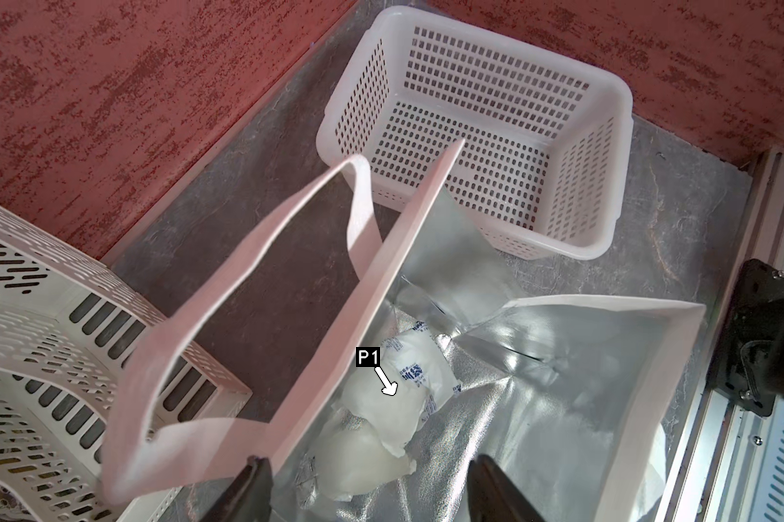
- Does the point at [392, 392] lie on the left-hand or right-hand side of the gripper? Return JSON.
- {"value": "right"}
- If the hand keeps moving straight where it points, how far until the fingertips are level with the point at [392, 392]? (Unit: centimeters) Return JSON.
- {"value_cm": 20.3}
